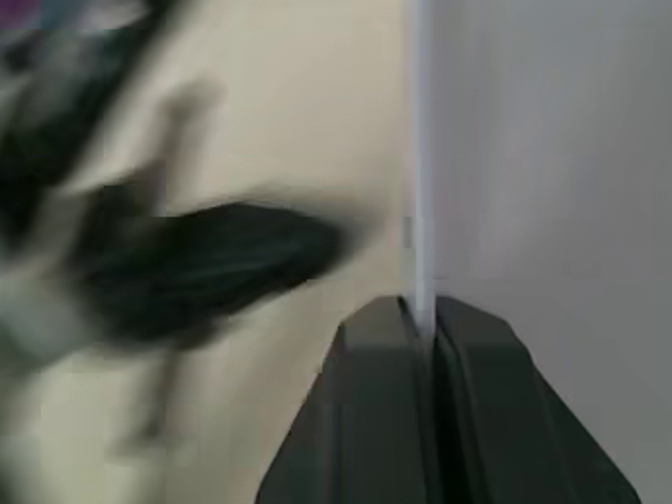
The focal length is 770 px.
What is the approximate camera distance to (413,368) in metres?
0.075

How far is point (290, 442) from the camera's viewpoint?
70mm

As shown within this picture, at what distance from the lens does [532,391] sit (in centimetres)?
7.1

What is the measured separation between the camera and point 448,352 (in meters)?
0.076

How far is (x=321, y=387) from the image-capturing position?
0.074m

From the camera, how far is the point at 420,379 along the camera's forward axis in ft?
0.244
